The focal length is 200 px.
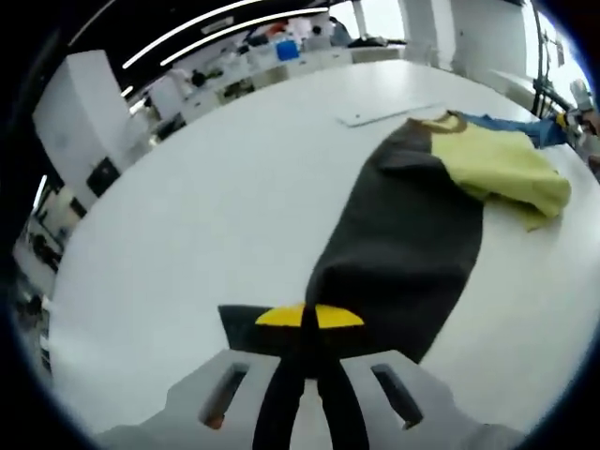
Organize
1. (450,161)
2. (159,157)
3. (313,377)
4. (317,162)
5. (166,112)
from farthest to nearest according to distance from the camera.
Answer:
(166,112)
(159,157)
(317,162)
(450,161)
(313,377)

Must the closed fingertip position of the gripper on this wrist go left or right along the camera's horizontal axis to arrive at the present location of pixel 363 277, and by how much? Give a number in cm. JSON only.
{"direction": "right", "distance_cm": 4.1}

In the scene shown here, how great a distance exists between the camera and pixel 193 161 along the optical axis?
0.370m

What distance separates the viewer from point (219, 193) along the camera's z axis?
0.262 meters

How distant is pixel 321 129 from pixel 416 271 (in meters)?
0.270

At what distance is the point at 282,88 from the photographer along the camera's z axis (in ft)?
1.942

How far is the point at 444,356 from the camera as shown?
0.089 metres

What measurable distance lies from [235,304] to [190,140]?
0.543m

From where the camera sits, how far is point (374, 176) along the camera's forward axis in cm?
19.6

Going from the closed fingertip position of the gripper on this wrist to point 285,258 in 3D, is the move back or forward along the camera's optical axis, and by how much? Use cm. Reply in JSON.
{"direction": "forward", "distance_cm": 4.9}

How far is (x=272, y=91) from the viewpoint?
599 millimetres

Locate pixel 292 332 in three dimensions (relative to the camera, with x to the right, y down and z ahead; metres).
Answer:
(-0.007, 0.050, 0.078)

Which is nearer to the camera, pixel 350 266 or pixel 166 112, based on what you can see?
pixel 350 266

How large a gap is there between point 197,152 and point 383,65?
0.845 metres

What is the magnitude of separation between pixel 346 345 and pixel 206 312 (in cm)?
14.3

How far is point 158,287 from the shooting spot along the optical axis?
18.3 cm

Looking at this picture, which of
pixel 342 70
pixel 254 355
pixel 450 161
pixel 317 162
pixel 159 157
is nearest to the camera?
pixel 254 355

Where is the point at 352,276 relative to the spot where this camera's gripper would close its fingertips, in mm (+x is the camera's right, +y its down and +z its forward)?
(34, -12, 6)

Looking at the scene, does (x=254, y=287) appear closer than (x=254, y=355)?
No

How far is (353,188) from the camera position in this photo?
19.5 cm

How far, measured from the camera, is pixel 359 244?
0.150 metres

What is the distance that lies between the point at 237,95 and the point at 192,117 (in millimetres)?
2745

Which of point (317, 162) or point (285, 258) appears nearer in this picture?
point (285, 258)

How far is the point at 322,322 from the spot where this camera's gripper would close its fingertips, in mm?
39

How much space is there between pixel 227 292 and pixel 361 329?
131 millimetres

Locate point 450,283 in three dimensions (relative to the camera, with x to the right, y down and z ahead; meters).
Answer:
(0.105, 0.046, 0.113)

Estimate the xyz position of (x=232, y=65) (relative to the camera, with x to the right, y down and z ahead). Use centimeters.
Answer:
(-73.9, -153.6, 142.0)
